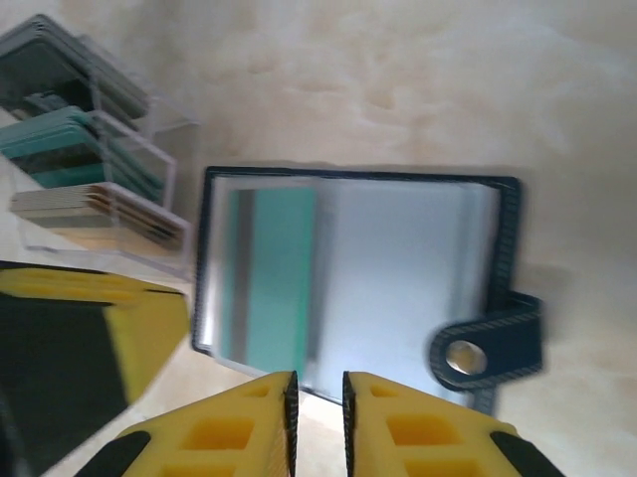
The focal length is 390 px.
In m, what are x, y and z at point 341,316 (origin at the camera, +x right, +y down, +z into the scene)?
(0.010, 0.031, 0.167)

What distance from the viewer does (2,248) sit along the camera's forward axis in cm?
36.1

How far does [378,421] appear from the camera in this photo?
0.067 metres

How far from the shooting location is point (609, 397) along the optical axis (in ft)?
0.413

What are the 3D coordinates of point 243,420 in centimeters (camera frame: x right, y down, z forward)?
(-1.3, 3.2, 6.9)

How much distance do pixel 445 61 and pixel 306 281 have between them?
0.353 ft

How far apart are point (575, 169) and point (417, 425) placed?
10.9cm

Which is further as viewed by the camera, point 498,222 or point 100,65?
point 100,65

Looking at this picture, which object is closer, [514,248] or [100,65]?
[514,248]

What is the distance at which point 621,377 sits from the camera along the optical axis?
0.124 meters

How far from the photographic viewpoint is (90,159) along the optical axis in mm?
192

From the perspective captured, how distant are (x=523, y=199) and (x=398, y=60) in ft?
0.254

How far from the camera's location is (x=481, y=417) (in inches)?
2.68

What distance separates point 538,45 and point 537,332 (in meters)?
0.100

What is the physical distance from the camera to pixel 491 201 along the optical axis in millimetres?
139

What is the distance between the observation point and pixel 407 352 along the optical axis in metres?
0.152

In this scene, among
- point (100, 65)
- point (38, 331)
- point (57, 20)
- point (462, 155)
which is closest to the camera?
point (38, 331)
